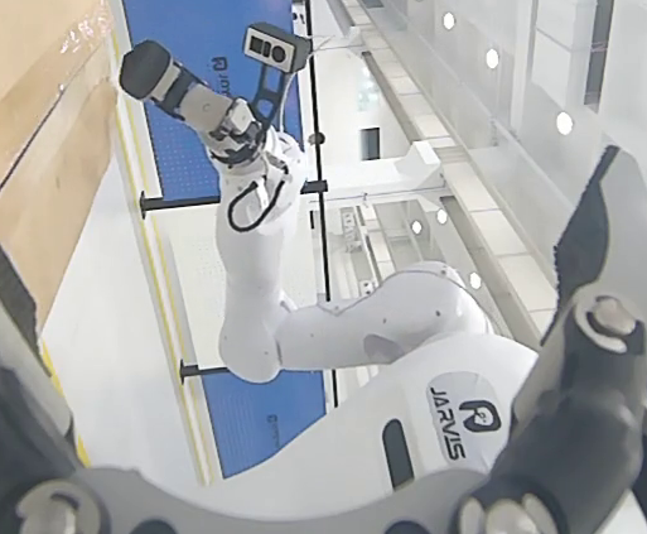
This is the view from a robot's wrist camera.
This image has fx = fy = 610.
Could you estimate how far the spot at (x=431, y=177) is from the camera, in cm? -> 702.3 centimeters
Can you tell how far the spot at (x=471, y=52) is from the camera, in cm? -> 686.7 centimeters
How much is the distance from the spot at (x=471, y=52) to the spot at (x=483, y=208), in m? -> 1.842 meters
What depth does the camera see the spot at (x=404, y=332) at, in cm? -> 76.4 centimeters
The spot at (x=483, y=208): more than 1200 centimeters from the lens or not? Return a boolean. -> False
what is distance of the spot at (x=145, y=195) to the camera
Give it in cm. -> 376.6 centimeters
